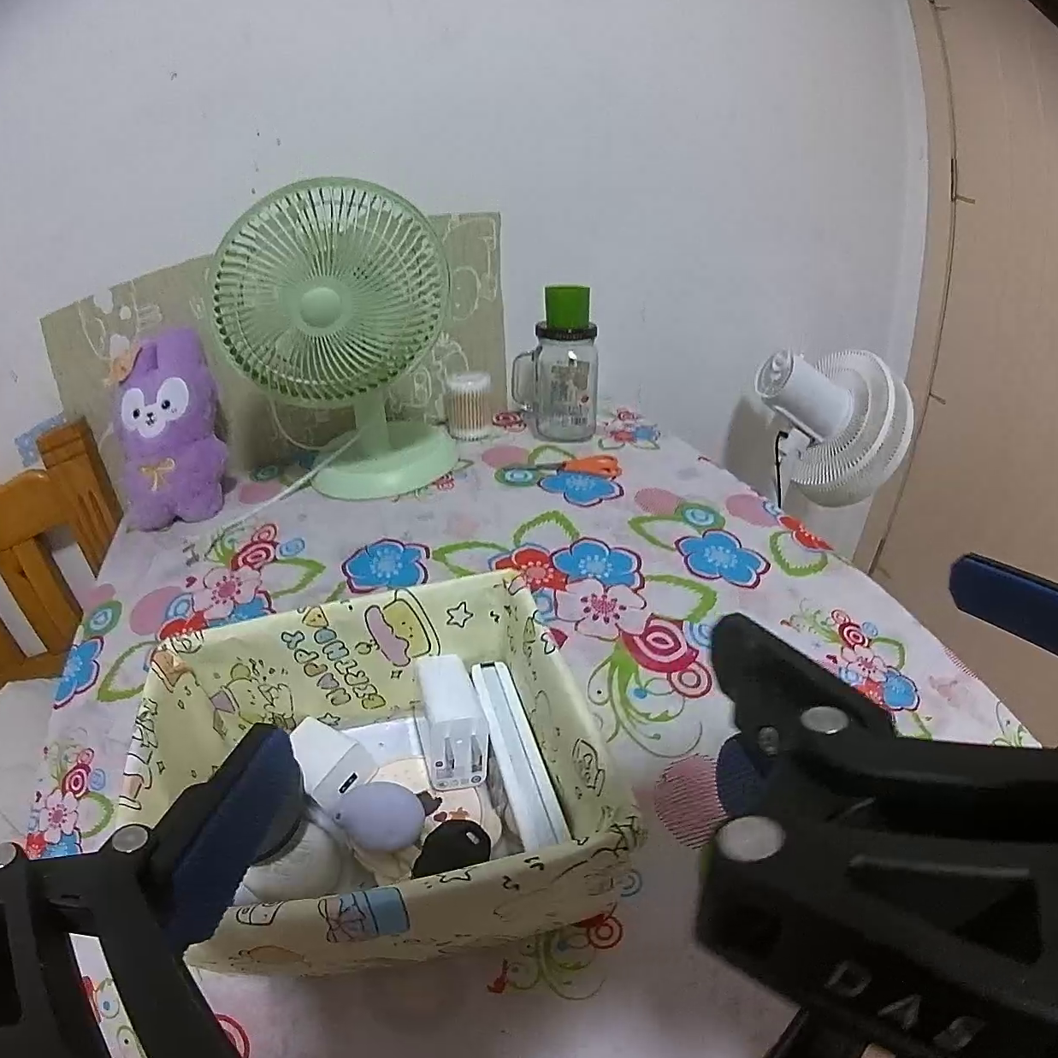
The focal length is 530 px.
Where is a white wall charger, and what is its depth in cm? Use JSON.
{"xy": [453, 717], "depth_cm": 23.6}
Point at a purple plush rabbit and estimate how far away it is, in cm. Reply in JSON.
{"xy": [166, 432], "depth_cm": 46.8}
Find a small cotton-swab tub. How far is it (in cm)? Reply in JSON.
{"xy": [469, 404], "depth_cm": 61.8}
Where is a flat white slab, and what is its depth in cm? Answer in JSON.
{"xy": [520, 752], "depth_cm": 23.5}
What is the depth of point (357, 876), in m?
0.223
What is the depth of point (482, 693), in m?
0.263
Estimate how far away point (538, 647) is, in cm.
22.7
